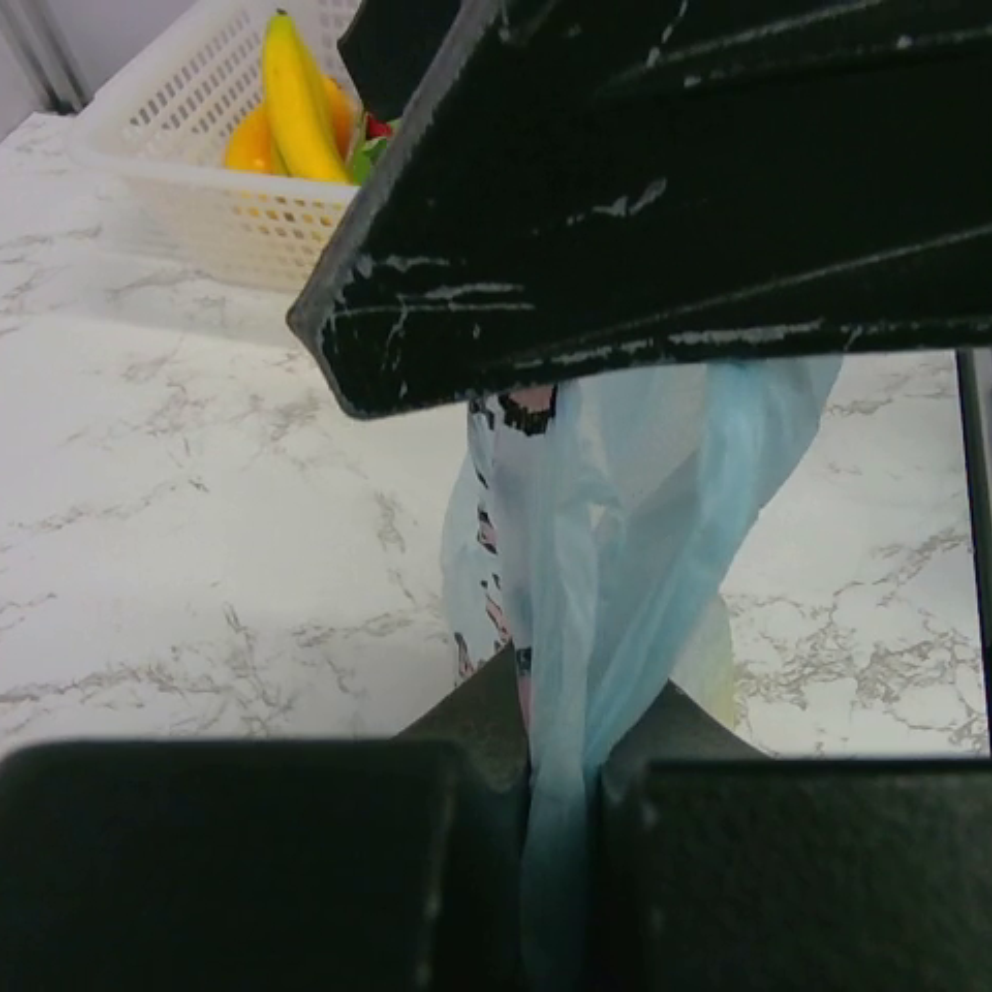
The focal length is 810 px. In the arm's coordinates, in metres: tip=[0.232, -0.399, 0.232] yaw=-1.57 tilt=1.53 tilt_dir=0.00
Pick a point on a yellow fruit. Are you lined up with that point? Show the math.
Yellow fruit: at (294, 83)
Where the gripper would land if lowered vertically: (593, 877)
Gap right in the image ≈ -0.162 m
Gap up in the image ≈ 0.393 m
Image right, in the arm's axes = (cos(yaw), sin(yaw)) = (cos(-1.57), sin(-1.57)) = (0.001, -1.000)
Image up, in the arm's axes = (-sin(yaw), cos(yaw)) = (1.000, 0.001)
Move = gap right · image right + gap up · image up = -0.162 · (0.001, -1.000) + 0.393 · (1.000, 0.001) = (0.393, 0.162) m
Goal = tip + move = (0.232, -0.399) + (0.393, 0.162) = (0.625, -0.237) m
Length of the move = √(0.393² + 0.162²) = 0.425 m
Lined up (within 0.02 m)? 0.425 ≥ 0.02, so no
